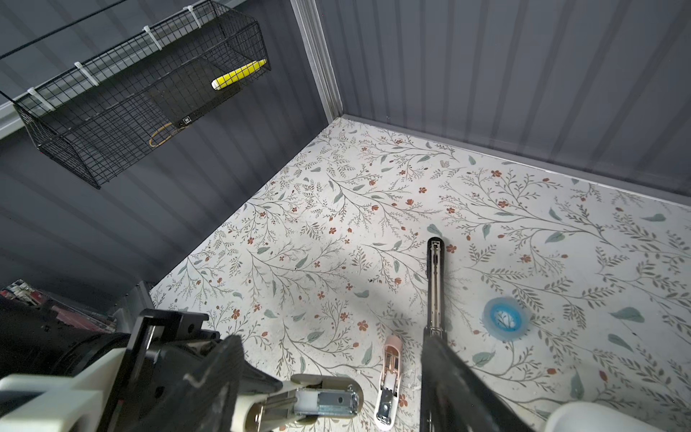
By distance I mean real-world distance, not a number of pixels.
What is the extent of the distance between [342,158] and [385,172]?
139mm

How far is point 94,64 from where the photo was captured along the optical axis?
413 mm

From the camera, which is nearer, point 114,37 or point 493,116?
point 114,37

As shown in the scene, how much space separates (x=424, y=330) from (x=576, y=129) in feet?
1.424

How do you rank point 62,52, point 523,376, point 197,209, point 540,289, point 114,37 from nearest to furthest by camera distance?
point 523,376 → point 540,289 → point 62,52 → point 114,37 → point 197,209

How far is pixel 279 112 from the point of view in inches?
28.36

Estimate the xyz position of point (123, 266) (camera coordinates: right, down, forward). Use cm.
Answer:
(-49.7, 12.7, 57.6)

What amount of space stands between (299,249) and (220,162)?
323mm

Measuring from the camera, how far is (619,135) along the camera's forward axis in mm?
401

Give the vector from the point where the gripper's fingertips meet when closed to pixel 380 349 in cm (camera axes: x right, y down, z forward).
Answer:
(7.5, 15.0, 27.9)

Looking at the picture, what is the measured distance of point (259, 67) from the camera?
1.564 ft

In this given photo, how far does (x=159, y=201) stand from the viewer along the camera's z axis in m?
0.580

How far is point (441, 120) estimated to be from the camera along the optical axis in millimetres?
611

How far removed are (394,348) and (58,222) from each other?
0.650 metres

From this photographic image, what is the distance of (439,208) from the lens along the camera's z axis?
1.608 ft

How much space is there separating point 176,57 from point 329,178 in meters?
0.406

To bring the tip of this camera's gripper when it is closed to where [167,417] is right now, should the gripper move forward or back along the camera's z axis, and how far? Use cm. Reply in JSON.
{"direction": "back", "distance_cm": 3.6}

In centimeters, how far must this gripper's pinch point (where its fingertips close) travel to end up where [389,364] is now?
28.0

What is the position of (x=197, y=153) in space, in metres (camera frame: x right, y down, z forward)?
(-0.335, -0.132, 0.602)

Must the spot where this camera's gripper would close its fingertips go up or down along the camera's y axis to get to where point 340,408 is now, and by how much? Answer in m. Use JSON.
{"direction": "down", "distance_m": 0.098}

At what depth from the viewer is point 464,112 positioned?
21.89 inches

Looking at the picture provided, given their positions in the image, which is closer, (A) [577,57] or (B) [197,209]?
(A) [577,57]

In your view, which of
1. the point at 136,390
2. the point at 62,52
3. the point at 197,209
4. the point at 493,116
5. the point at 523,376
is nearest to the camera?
the point at 136,390

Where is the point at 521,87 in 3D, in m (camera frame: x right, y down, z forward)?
(0.352, -0.214, 0.449)

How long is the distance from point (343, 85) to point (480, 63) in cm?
40.4

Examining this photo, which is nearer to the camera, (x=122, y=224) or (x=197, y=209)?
(x=122, y=224)

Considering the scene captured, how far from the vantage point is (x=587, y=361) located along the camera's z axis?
299 mm
